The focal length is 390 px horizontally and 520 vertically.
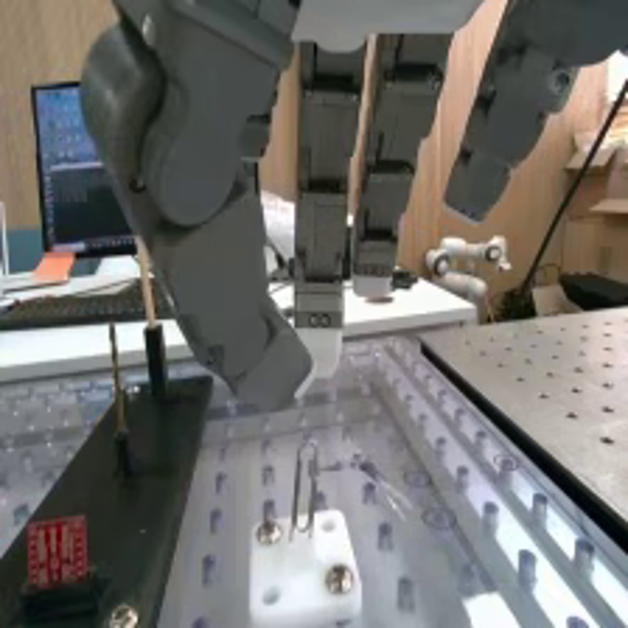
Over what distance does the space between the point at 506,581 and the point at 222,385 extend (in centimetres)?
21.6

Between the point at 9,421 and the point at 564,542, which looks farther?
the point at 9,421

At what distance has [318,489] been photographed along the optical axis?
192 millimetres

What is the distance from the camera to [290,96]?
8.053 ft

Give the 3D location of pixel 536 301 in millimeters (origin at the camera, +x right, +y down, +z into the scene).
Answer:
(1333, -52, 2327)

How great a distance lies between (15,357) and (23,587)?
2.019 ft

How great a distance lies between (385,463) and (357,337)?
1.519 feet

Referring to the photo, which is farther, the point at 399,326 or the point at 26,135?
the point at 26,135

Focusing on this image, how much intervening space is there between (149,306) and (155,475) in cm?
9.9

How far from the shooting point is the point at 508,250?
276.9 centimetres

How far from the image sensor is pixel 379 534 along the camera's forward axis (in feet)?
0.54

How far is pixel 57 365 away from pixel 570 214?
3187 millimetres

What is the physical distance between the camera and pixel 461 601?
0.14m

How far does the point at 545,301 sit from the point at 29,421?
255.5cm

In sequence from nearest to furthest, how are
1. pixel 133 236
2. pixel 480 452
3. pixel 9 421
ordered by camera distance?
pixel 480 452, pixel 9 421, pixel 133 236

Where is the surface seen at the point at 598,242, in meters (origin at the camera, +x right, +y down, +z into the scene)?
(1.855, -0.351, 2.518)

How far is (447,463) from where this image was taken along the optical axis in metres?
0.20

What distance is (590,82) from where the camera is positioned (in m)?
2.68

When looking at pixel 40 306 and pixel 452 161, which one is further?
pixel 452 161

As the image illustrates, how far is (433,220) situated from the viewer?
2.60 m

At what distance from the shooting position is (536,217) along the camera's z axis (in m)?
2.78

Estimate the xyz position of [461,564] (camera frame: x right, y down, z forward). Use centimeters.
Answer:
(5.6, 7.4, 14.9)

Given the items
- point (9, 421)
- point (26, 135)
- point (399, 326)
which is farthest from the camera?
point (26, 135)
